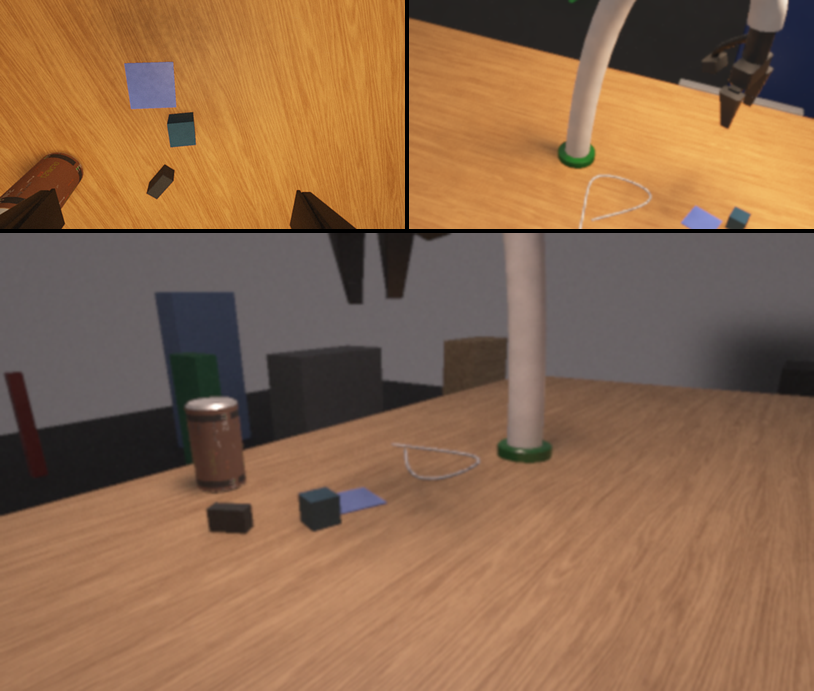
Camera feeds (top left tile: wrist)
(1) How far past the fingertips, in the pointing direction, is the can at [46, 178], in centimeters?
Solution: 17
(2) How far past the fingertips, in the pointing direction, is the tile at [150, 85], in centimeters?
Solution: 24
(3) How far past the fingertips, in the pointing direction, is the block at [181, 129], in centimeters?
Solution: 21
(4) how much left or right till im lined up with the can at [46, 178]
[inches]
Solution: left 8
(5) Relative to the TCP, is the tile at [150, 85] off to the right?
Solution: Nope.
